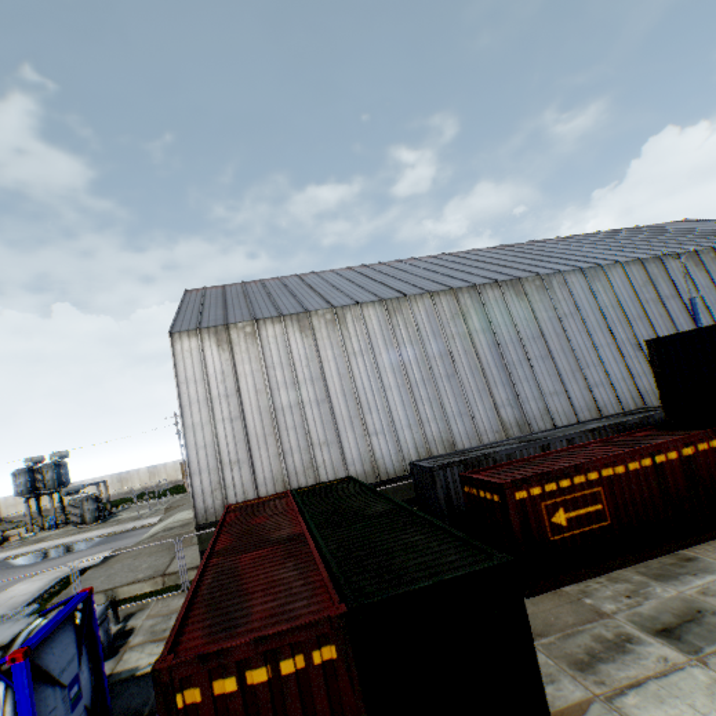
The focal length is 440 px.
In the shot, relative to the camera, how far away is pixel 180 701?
5320 mm

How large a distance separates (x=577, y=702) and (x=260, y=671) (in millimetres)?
5705

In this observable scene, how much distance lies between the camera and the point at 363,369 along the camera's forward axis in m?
23.4

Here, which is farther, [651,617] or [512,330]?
[512,330]

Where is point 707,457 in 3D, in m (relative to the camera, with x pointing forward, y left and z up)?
(13.27, -10.19, -2.93)

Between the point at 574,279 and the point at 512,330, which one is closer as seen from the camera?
the point at 512,330

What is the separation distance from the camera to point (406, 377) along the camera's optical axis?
2349 cm

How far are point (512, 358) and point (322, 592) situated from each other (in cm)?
2066

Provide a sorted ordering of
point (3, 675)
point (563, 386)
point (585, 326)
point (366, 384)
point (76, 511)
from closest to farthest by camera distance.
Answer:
point (3, 675) < point (366, 384) < point (563, 386) < point (585, 326) < point (76, 511)

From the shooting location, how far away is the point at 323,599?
672 centimetres

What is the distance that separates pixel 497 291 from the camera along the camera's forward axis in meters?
26.6

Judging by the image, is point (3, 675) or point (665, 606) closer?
point (3, 675)

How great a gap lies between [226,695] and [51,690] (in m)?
4.23

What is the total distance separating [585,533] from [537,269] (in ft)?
67.6

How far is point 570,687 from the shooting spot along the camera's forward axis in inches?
311

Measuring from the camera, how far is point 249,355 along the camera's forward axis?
22598 millimetres

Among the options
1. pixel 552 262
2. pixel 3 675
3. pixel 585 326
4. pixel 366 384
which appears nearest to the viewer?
pixel 3 675

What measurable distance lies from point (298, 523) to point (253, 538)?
1.33 m

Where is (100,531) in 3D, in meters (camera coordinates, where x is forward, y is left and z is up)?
(35.07, 21.45, -14.43)

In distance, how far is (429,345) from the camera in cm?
2455

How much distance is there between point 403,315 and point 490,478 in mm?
13377

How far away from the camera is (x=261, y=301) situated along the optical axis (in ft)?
90.4

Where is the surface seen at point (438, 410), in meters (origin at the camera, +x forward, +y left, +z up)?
(23.21, -4.14, -2.78)
